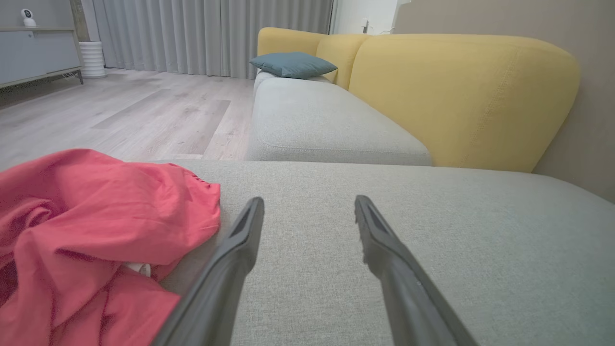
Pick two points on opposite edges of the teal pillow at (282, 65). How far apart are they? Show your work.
Physical size ≈ 58.9 cm
Opposite edges: (254, 65), (334, 65)
Size in the image = 334 - 254 = 80 px
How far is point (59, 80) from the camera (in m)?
2.26
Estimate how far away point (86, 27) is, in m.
2.32
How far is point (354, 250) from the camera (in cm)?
26.7
